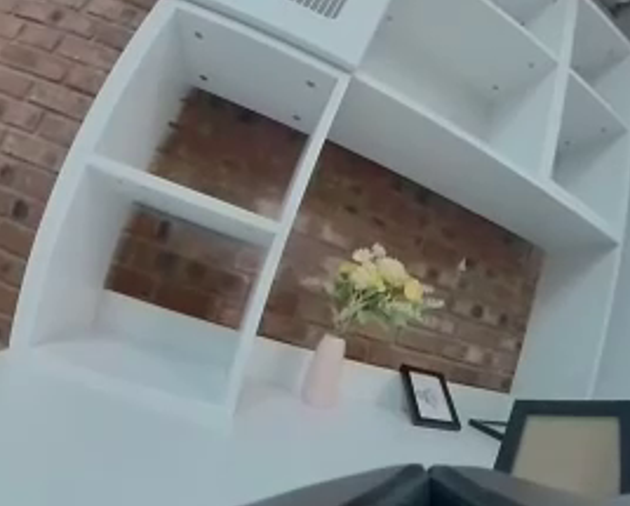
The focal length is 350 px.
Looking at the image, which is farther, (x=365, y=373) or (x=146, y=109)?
(x=365, y=373)

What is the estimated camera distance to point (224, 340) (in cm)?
65.3

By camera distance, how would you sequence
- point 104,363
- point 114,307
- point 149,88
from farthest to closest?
point 114,307 → point 149,88 → point 104,363

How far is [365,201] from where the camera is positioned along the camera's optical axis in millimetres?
812

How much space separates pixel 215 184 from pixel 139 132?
215 mm

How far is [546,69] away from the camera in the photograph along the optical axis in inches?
24.74

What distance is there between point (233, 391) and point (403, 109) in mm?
470

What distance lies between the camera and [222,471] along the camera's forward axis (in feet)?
0.991

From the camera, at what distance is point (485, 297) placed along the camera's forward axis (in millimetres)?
873

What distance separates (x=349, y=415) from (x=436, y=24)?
0.808 metres

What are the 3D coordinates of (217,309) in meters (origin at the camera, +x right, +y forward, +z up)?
(-0.198, 0.729, -0.111)

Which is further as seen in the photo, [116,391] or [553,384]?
[553,384]

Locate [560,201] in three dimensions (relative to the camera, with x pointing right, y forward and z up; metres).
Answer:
(0.462, 0.571, 0.111)

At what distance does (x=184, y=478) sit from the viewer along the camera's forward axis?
27.3 centimetres

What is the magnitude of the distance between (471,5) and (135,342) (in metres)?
0.870

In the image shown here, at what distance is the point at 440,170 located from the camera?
67.0cm

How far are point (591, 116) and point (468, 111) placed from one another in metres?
0.313

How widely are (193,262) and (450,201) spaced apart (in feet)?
2.026

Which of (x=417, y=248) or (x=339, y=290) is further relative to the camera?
(x=417, y=248)

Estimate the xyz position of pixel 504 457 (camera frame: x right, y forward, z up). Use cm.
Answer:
(13.9, 22.0, -16.0)

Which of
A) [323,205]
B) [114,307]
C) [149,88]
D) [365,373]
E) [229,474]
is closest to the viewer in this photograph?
[229,474]

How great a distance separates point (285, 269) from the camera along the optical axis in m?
0.765

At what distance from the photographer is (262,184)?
30.11 inches
